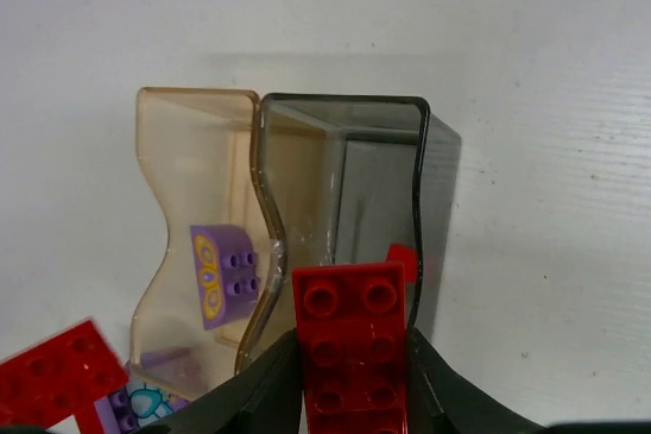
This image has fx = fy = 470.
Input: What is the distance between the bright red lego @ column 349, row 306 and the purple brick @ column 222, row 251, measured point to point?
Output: ~0.160 m
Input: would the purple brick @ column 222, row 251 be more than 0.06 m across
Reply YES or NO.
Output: NO
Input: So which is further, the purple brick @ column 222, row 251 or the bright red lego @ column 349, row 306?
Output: The purple brick
